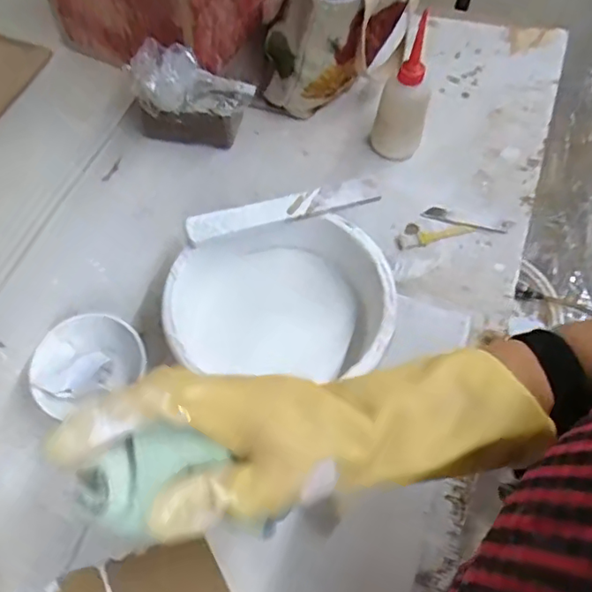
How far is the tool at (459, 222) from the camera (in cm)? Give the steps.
Edge pixels: (424, 210), (505, 233)
Actual span across the view ≈ 10.1 cm
Span in the image = sqrt((505 - 424)^2 + (233 - 210)^2) = 84 px
Focal length ≈ 570 px
Depth = focal length * actual span / span in the image = 570 * 10.1 / 84 = 68.5 cm
